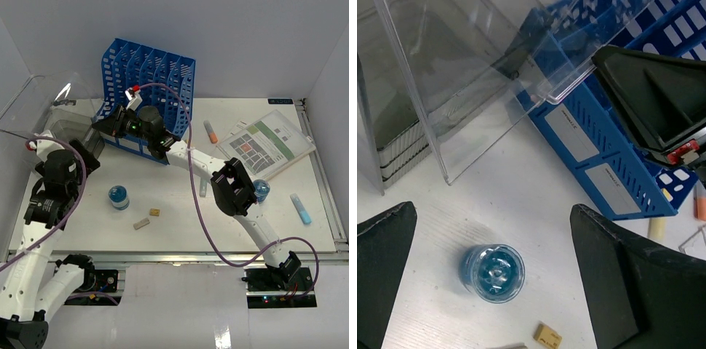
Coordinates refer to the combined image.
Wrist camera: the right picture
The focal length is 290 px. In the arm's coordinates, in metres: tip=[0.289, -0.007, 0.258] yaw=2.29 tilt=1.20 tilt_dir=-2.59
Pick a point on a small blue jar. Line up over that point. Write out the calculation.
Small blue jar: pixel (493, 271)
Spot straight below the gripper: (422, 239)
Error right in the image ≈ 0.066 m
Error up in the image ≈ -0.037 m
Image right, in the arm's axes = (cos(yaw), sin(yaw)) = (cos(2.29), sin(2.29)) = (-0.659, 0.752)
Image up, in the arm's axes = (-sin(yaw), cos(yaw)) = (-0.752, -0.659)
Move = error right · image right + error up · image up = 0.066 · (-0.659, 0.752) + (-0.037) · (-0.752, -0.659) = (-0.016, 0.074) m
New position = tip + move = (0.289, -0.007) + (-0.016, 0.074) = (0.273, 0.067) m
Distance to move = √((-0.016)² + 0.074²) = 0.076 m
Lined up to begin with (within 0.02 m)? 0.076 ≥ 0.02, so no
